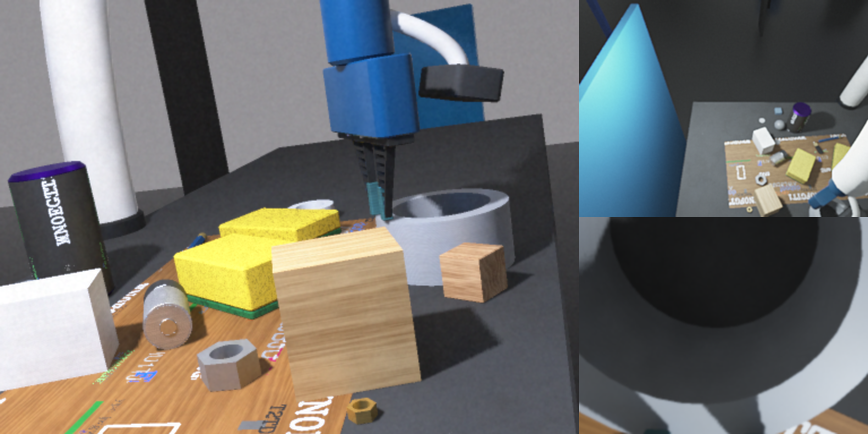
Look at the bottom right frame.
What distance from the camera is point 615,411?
3.74 inches

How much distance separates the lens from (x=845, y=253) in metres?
0.087

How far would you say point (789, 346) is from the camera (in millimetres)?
101

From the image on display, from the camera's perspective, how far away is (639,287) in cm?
13.2

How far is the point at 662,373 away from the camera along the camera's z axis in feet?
0.337

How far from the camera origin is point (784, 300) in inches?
5.13

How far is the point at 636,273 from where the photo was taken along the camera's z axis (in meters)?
0.130
